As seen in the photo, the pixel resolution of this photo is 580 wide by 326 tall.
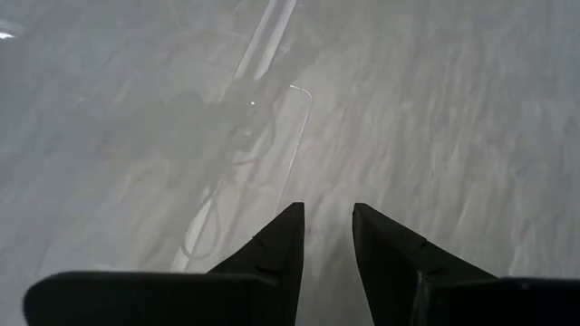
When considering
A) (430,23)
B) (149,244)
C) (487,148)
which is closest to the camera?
(149,244)

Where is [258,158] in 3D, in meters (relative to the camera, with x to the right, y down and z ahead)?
(-0.015, -0.004, 0.132)

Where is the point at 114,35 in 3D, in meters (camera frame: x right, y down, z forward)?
(-0.092, -0.067, 0.150)

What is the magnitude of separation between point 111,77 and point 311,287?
0.134 meters

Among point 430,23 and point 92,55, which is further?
point 430,23

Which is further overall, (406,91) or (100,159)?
(406,91)

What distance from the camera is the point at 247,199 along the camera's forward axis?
12.5 centimetres

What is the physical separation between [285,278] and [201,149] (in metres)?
0.084

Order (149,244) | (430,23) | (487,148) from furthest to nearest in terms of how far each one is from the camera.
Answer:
1. (430,23)
2. (487,148)
3. (149,244)

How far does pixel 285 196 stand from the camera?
0.415ft

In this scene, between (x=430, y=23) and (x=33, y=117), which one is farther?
(x=430, y=23)

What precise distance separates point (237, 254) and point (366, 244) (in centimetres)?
3.9

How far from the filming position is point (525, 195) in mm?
135

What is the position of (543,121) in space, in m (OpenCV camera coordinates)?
(0.130, -0.023, 0.150)

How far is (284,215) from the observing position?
91 mm

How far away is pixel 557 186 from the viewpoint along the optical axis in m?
0.137

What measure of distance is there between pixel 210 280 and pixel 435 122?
0.463 feet

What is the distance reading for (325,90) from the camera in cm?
14.7

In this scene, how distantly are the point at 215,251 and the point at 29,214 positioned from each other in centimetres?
7.6

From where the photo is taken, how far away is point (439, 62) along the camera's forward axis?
159 millimetres

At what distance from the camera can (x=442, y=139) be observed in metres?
0.142

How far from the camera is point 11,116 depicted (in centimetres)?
13.0

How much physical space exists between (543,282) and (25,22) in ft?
0.717
